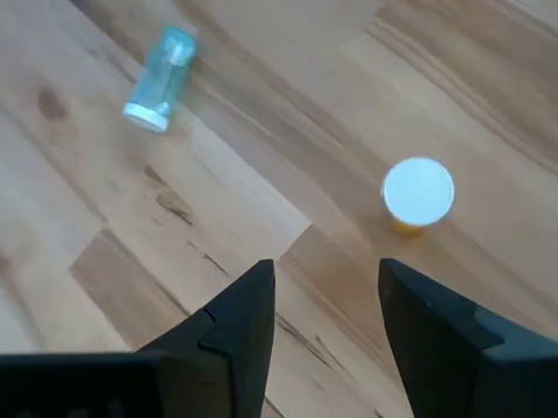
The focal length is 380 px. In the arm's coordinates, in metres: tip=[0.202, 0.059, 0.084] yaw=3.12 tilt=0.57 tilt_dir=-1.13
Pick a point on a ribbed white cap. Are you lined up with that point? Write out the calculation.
Ribbed white cap: pixel (417, 185)
Where the gripper would land: (366, 270)
Error right in the picture ≈ 0.025 m
Error up in the picture ≈ 0.033 m
Picture right, in the arm's axes = (cos(yaw), sin(yaw)) = (cos(3.12), sin(3.12)) = (-1.000, 0.022)
Picture up, in the arm's axes = (-sin(yaw), cos(yaw)) = (-0.022, -1.000)
Move = error right × picture right + error up × picture up = 0.025 × (-1.000, 0.022) + 0.033 × (-0.022, -1.000) = (-0.026, -0.032) m
Goal = tip + move = (0.202, 0.059) + (-0.026, -0.032) = (0.176, 0.027) m
Distance to move = √((-0.026)² + (-0.032)²) = 0.041 m
Lined up (within 0.02 m)? 0.041 ≥ 0.02, so no
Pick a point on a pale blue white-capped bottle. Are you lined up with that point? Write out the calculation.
Pale blue white-capped bottle: pixel (151, 105)
Where the gripper would land: (366, 270)
Error right in the picture ≈ -0.122 m
Error up in the picture ≈ 0.096 m
Picture right, in the arm's axes = (cos(yaw), sin(yaw)) = (cos(3.12), sin(3.12)) = (-1.000, 0.022)
Picture up, in the arm's axes = (-sin(yaw), cos(yaw)) = (-0.022, -1.000)
Move = error right × picture right + error up × picture up = -0.122 × (-1.000, 0.022) + 0.096 × (-0.022, -1.000) = (0.120, -0.099) m
Goal = tip + move = (0.202, 0.059) + (0.120, -0.099) = (0.322, -0.040) m
Distance to move = √(0.120² + (-0.099)²) = 0.156 m
Lined up (within 0.02 m)? 0.156 ≥ 0.02, so no
